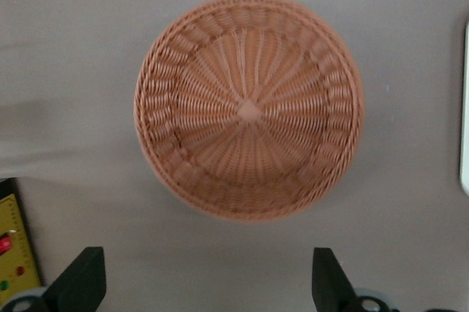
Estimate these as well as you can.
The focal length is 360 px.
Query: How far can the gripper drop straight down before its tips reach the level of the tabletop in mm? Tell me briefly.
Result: The drop is 359 mm.
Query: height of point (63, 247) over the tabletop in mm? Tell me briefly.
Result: Its height is 0 mm.
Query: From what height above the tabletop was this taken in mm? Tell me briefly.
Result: It's 506 mm up.
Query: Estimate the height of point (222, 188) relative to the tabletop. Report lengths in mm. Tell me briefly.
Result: It's 28 mm up.
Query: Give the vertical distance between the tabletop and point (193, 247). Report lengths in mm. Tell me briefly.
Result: Its height is 0 mm.
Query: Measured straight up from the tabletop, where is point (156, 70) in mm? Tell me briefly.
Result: Its height is 46 mm.
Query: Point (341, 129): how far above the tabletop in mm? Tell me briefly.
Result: It's 43 mm up.
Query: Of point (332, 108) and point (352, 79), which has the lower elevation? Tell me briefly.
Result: It's point (332, 108).
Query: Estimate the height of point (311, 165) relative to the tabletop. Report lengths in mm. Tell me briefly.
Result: It's 29 mm up.
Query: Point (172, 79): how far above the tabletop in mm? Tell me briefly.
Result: Its height is 21 mm.
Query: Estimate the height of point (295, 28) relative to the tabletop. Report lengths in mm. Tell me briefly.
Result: Its height is 35 mm.
